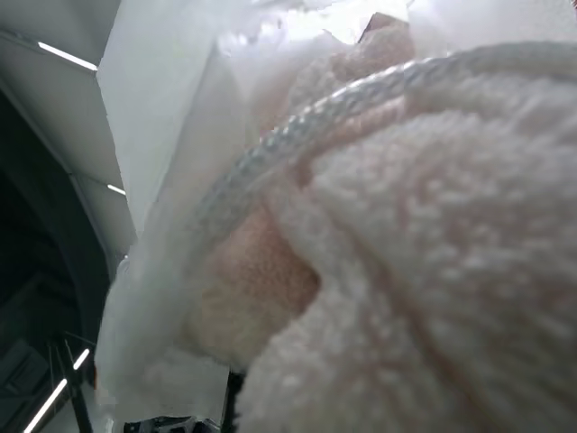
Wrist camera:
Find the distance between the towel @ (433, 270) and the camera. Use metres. 0.066 m
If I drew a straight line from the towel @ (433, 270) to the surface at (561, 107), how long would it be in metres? 0.041 m
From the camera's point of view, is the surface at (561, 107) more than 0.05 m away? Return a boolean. true
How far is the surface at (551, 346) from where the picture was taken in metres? 0.073 m
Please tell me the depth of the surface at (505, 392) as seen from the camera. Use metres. 0.075 m
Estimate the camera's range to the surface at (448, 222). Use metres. 0.079 m
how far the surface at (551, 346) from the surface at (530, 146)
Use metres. 0.043 m
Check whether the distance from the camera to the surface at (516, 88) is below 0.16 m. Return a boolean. true
